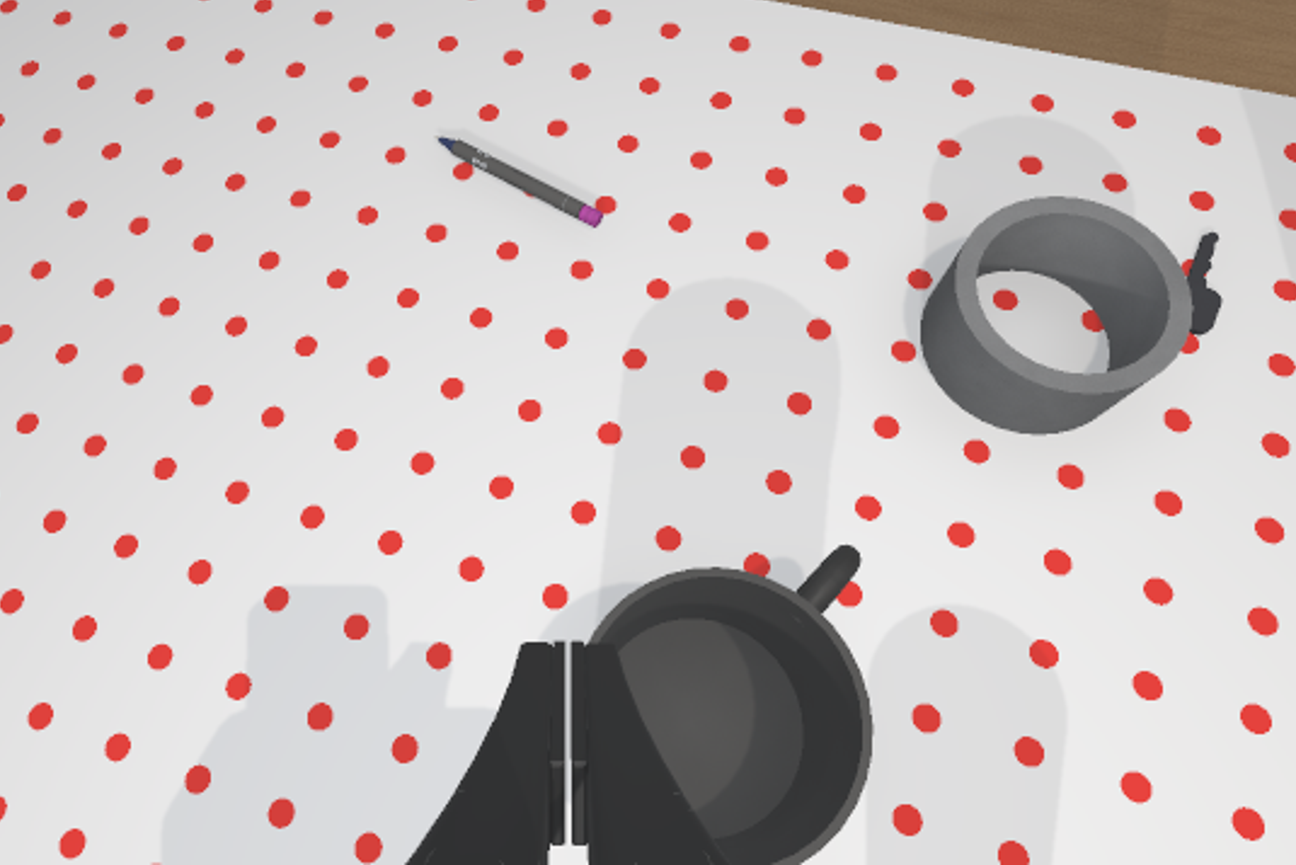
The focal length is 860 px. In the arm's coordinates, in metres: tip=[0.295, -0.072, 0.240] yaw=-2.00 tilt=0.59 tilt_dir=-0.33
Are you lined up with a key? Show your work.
Key: at (1202, 294)
Spot straight below the gripper: (608, 722)
Offset right in the image ≈ 0.280 m
Offset up in the image ≈ 0.190 m
Image right, in the arm's axes = (cos(yaw), sin(yaw)) = (cos(-2.00), sin(-2.00)) = (-0.416, -0.909)
Image up, in the arm's axes = (-sin(yaw), cos(yaw)) = (0.909, -0.416)
Move = offset right · image right + offset up · image up = 0.280 · (-0.416, -0.909) + 0.190 · (0.909, -0.416) = (0.056, -0.334) m
Target = tip + move = (0.295, -0.072) + (0.056, -0.334) = (0.351, -0.406) m
Length of the move = √(0.056² + (-0.334)²) = 0.339 m
Lined up (within 0.02 m)? 0.339 ≥ 0.02, so no
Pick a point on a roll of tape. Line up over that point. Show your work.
Roll of tape: at (1088, 267)
Spot straight below the gripper: (608, 722)
Offset right in the image ≈ 0.224 m
Offset up in the image ≈ 0.197 m
Image right, in the arm's axes = (cos(yaw), sin(yaw)) = (cos(-2.00), sin(-2.00)) = (-0.416, -0.909)
Image up, in the arm's axes = (-sin(yaw), cos(yaw)) = (0.909, -0.416)
Move = offset right · image right + offset up · image up = 0.224 · (-0.416, -0.909) + 0.197 · (0.909, -0.416) = (0.086, -0.286) m
Target = tip + move = (0.295, -0.072) + (0.086, -0.286) = (0.381, -0.358) m
Length of the move = √(0.086² + (-0.286)²) = 0.299 m
Lined up to begin with (within 0.02 m)? 0.299 ≥ 0.02, so no
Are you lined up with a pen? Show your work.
Pen: at (524, 182)
Spot straight below the gripper: (608, 722)
Offset right in the image ≈ -0.038 m
Offset up in the image ≈ 0.266 m
Image right, in the arm's axes = (cos(yaw), sin(yaw)) = (cos(-2.00), sin(-2.00)) = (-0.416, -0.909)
Image up, in the arm's axes = (-sin(yaw), cos(yaw)) = (0.909, -0.416)
Move = offset right · image right + offset up · image up = -0.038 · (-0.416, -0.909) + 0.266 · (0.909, -0.416) = (0.258, -0.076) m
Target = tip + move = (0.295, -0.072) + (0.258, -0.076) = (0.553, -0.148) m
Length of the move = √(0.258² + (-0.076)²) = 0.269 m
Lined up (within 0.02 m)? 0.269 ≥ 0.02, so no
